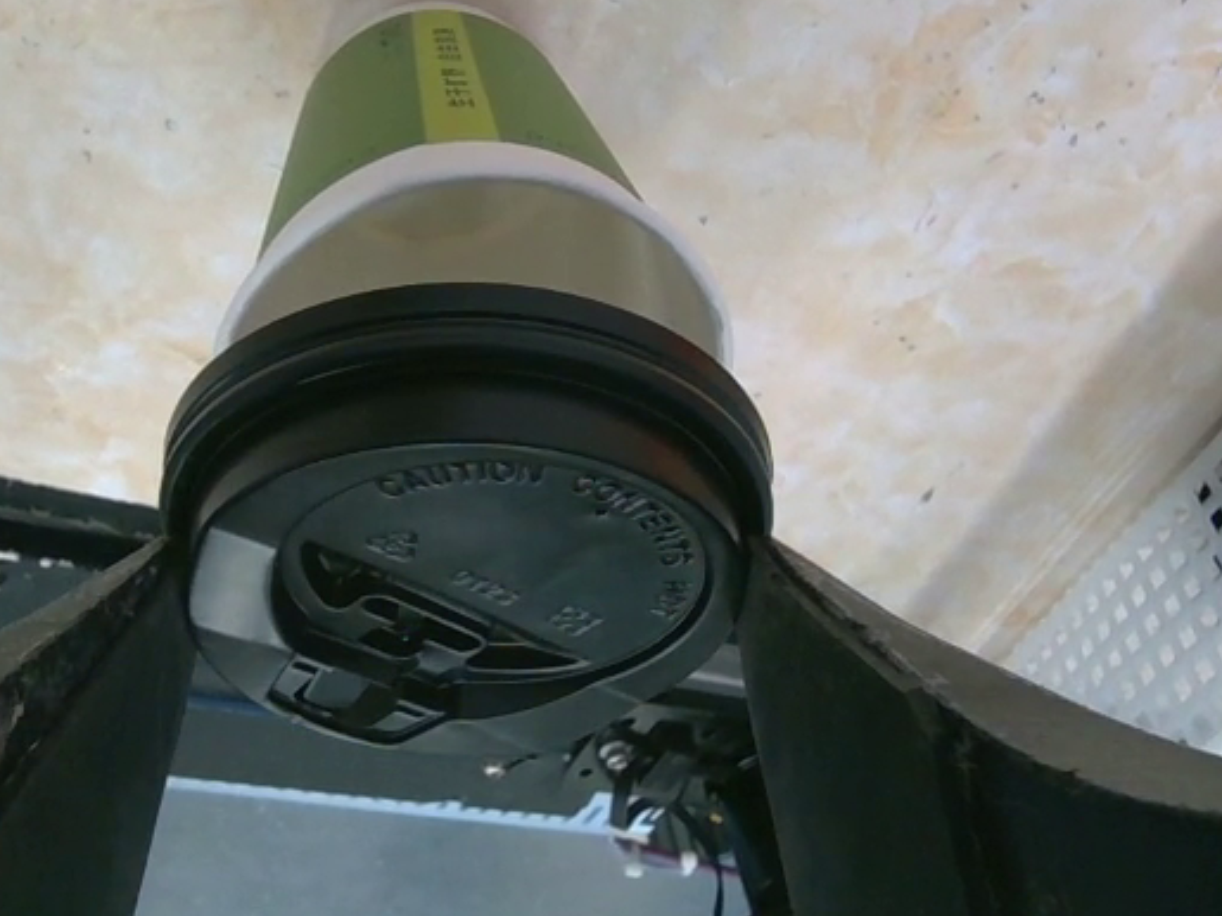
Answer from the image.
Teleop here, how wide is the black lid at pixel [463, 487] so I can set the jaws?
76 mm

Depth estimate for the black lid at pixel [463, 487], please.
127 mm

